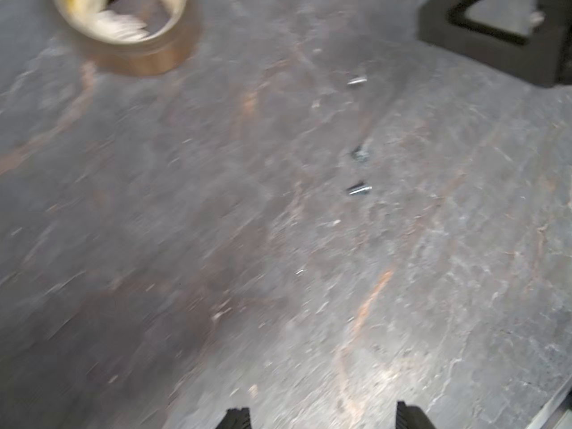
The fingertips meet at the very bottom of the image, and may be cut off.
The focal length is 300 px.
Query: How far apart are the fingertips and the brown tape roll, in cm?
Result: 24.3 centimeters.
